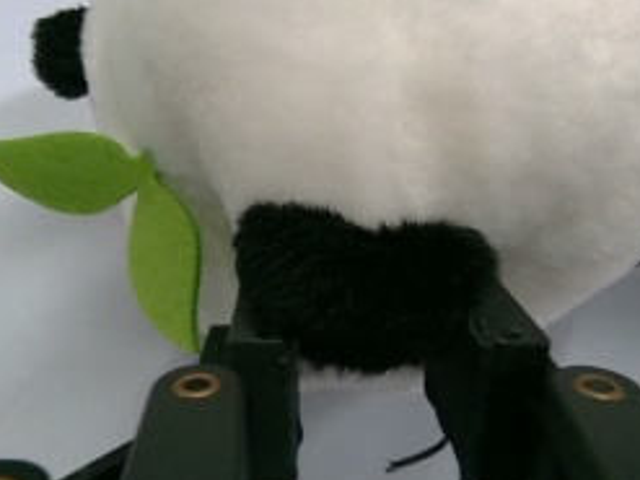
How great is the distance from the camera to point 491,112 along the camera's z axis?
0.335 feet

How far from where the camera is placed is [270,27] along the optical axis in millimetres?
102

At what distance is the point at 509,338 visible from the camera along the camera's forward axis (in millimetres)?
78

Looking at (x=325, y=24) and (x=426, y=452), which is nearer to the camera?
(x=325, y=24)

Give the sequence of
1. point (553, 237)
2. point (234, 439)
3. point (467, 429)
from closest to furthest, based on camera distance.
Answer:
point (234, 439)
point (467, 429)
point (553, 237)

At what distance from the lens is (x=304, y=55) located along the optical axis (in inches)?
4.02

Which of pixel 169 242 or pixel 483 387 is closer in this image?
pixel 483 387

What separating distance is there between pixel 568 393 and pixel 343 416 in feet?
0.29

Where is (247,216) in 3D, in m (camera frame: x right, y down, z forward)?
(-0.014, -0.004, 0.107)

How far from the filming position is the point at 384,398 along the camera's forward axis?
0.511ft

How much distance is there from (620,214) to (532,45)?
37mm

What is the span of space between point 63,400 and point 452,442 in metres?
0.09

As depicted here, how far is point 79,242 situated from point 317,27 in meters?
0.10

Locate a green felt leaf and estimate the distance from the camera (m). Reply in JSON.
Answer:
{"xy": [99, 201], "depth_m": 0.133}

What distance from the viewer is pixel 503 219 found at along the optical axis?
110 mm

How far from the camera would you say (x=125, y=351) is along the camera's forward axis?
0.14 meters

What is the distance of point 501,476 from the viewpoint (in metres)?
0.08

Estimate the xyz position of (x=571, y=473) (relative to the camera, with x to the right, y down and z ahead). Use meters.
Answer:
(0.028, 0.026, 0.062)
